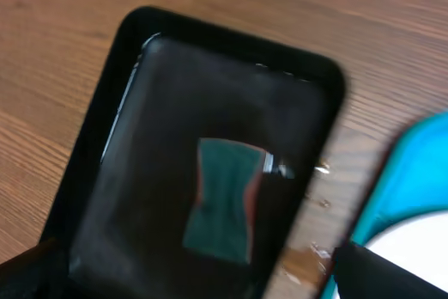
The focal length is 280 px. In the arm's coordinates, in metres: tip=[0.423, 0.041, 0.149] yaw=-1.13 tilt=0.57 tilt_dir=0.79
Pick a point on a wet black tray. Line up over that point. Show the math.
Wet black tray: at (199, 81)
Going straight down, the gripper lands at: (237, 208)
Offset right in the image ~ -0.034 m
Offset up in the image ~ 0.112 m
Image right, in the arm's axes = (cos(yaw), sin(yaw)) = (cos(-1.13), sin(-1.13)) = (0.427, -0.904)
Image up, in the arm's axes = (-sin(yaw), cos(yaw)) = (0.904, 0.427)
Move = offset right * image right + offset up * image up = -0.034 * (0.427, -0.904) + 0.112 * (0.904, 0.427) = (0.087, 0.079) m
Target = tip + move = (0.423, 0.041) + (0.087, 0.079) = (0.510, 0.120) m
Distance to move = sqrt(0.087**2 + 0.079**2) = 0.118 m
Lined up already (within 0.02 m)? 0.118 >= 0.02, so no
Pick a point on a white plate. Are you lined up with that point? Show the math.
White plate: at (426, 244)
Going straight down, the gripper lands at: (237, 208)
Offset right in the image ~ 0.138 m
Offset up in the image ~ -0.020 m
Image right, in the arm's axes = (cos(yaw), sin(yaw)) = (cos(-1.13), sin(-1.13)) = (0.427, -0.904)
Image up, in the arm's axes = (-sin(yaw), cos(yaw)) = (0.904, 0.427)
Move = offset right * image right + offset up * image up = 0.138 * (0.427, -0.904) + (-0.020) * (0.904, 0.427) = (0.041, -0.133) m
Target = tip + move = (0.423, 0.041) + (0.041, -0.133) = (0.464, -0.092) m
Distance to move = sqrt(0.041**2 + (-0.133)**2) = 0.139 m
Lined up (within 0.02 m)? 0.139 >= 0.02, so no
